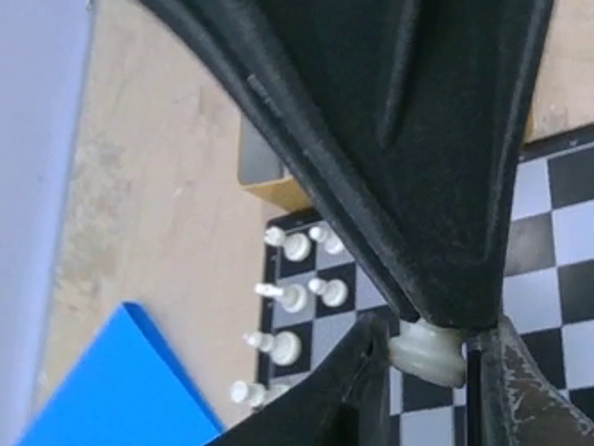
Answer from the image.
Input: Work out how far the surface at (95,209) is from the camera's viewpoint. In inches, please.
Output: 27.8
Input: Is it the surface at (95,414) or the surface at (486,264) that's closer to the camera?
Output: surface at (486,264)
Input: which one closer to camera, the surface at (161,50) or the surface at (120,432)?
Output: surface at (120,432)
Input: What's the camera's distance to the surface at (202,322) (inches)?
Output: 22.4
Input: How far off is the surface at (120,382) from whoever took this picture (inches)?
Output: 22.8
Input: Between the surface at (120,432) and the surface at (202,322), how far is it (inches)?
Output: 3.6
